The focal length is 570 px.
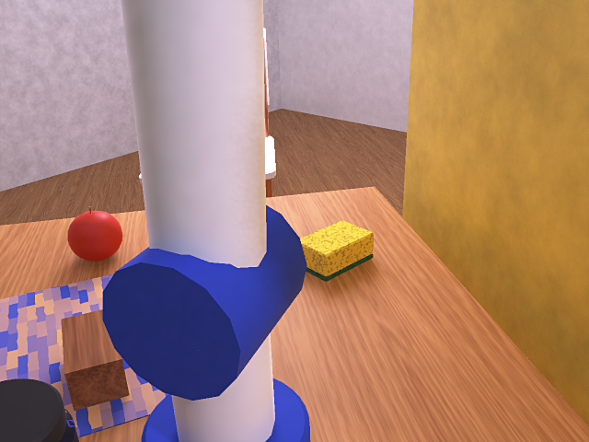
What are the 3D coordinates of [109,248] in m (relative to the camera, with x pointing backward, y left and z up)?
(-0.749, 0.242, -0.036)

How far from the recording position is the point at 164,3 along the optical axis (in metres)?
0.280

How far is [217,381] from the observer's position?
1.154 ft

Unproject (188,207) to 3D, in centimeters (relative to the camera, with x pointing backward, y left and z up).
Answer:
(-32.8, 6.1, 0.8)

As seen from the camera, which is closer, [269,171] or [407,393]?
[407,393]

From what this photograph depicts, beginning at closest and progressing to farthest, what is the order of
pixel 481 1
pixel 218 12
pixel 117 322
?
pixel 218 12 → pixel 117 322 → pixel 481 1

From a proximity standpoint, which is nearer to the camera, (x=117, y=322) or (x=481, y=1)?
(x=117, y=322)

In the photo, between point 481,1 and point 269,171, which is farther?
point 269,171

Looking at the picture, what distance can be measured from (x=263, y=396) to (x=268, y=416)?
0.074ft

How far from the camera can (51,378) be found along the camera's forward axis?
55.3cm

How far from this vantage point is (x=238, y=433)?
0.406 m

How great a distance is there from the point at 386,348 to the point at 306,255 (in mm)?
178

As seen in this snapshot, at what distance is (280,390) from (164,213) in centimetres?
21.4

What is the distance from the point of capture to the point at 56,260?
776 mm

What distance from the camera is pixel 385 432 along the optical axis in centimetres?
47.9

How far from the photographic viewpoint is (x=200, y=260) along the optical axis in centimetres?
34.1

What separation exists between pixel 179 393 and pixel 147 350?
0.035 metres

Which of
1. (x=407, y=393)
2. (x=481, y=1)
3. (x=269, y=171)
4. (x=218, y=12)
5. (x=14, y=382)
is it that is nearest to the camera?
(x=218, y=12)

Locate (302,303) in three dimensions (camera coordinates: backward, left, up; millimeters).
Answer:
(-660, -9, -95)

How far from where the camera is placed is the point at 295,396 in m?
0.472

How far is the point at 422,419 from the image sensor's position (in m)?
0.491

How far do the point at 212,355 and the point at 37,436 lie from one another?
0.101 metres

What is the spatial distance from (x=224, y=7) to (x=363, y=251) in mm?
486
